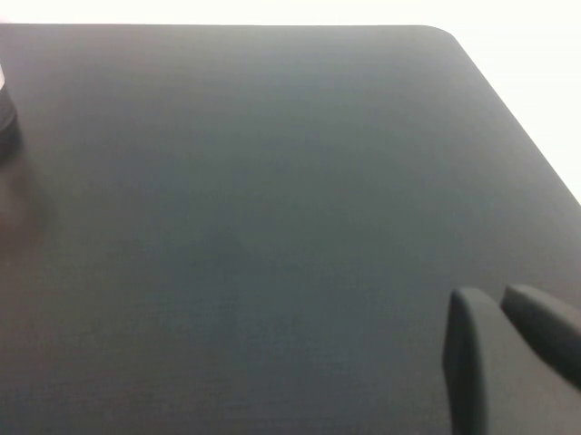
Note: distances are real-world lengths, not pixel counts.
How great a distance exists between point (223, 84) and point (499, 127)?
0.766 ft

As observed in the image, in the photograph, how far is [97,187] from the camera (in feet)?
1.128

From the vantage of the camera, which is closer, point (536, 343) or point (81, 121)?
point (536, 343)

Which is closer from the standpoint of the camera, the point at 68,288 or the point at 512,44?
the point at 68,288

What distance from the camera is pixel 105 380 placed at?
248mm

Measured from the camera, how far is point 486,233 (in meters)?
0.354

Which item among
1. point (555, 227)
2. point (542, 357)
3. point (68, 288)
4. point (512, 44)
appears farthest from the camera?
point (512, 44)

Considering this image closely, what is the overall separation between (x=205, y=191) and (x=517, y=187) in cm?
22.5

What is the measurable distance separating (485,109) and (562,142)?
0.126 m

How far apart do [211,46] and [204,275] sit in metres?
0.286

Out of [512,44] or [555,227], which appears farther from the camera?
[512,44]

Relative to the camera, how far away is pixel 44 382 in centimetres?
24.4

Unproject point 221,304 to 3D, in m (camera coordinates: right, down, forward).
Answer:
(-0.032, 0.042, 0.287)

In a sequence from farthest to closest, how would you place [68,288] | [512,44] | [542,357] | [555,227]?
1. [512,44]
2. [555,227]
3. [68,288]
4. [542,357]

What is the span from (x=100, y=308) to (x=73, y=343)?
2.2 cm

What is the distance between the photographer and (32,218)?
12.47 inches

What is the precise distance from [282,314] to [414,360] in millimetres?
70

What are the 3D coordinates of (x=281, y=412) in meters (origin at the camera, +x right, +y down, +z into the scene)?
(0.000, 0.085, 0.246)

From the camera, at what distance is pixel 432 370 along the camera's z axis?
0.272m

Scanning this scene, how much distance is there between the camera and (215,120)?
1.366 feet

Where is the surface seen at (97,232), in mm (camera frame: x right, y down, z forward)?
(-106, 5, 315)

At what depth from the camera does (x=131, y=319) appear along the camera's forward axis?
274 mm

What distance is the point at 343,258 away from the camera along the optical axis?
0.322 m
